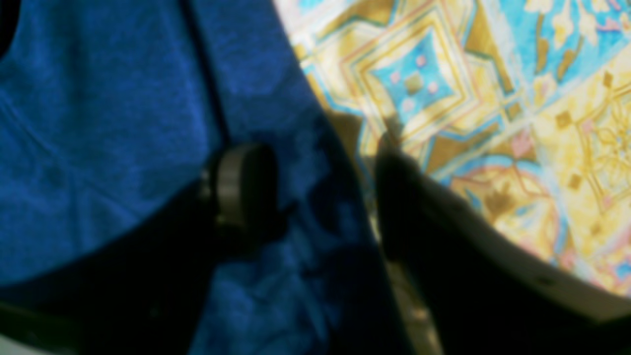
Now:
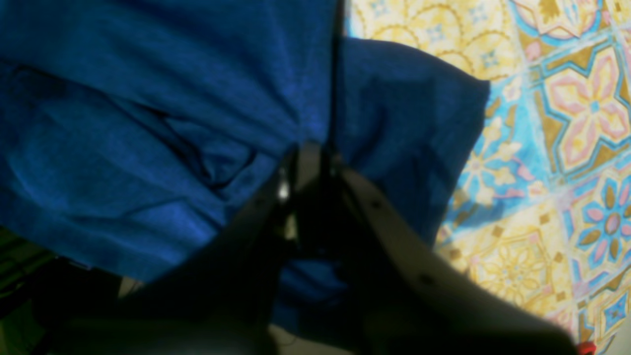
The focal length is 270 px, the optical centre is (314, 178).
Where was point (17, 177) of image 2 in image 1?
out of view
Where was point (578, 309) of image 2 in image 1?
out of view
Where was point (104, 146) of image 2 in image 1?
out of view
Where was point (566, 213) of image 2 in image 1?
out of view
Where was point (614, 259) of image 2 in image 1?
out of view
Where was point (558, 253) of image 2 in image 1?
out of view
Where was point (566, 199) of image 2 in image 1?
out of view
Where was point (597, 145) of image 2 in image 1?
out of view
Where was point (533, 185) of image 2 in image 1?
out of view
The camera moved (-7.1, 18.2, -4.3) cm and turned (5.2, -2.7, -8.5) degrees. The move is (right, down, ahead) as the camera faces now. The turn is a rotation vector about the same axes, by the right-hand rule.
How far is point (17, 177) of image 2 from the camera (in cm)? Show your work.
Same point in image 1: out of view, so can't triangulate
Depth ≈ 14.5 cm
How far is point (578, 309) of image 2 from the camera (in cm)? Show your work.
Same point in image 1: out of view, so can't triangulate
Depth ≈ 21.3 cm
